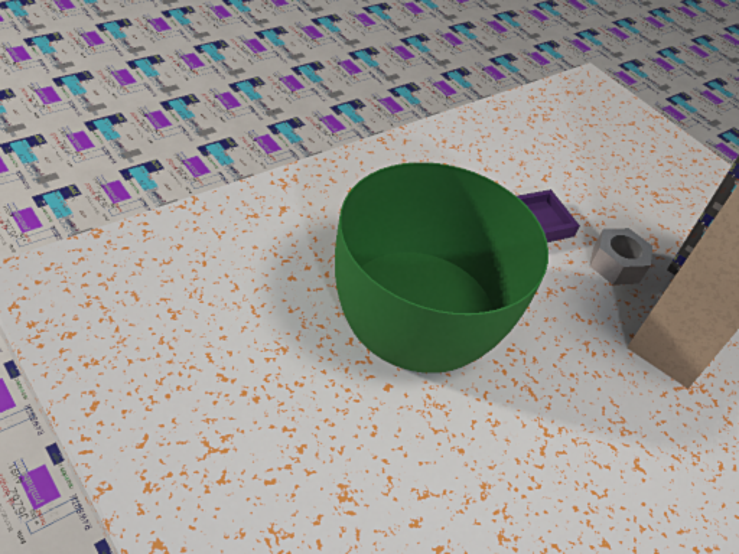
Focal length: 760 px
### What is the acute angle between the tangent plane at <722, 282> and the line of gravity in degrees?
0

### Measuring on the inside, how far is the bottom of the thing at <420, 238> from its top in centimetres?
7.3

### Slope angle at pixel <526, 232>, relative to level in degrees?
89

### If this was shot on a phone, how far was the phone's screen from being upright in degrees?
47

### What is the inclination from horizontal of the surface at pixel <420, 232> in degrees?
73

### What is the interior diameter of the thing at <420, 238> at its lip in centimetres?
12.7

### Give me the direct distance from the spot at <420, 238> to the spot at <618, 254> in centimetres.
14.6

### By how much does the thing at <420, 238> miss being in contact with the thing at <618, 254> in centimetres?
8.5

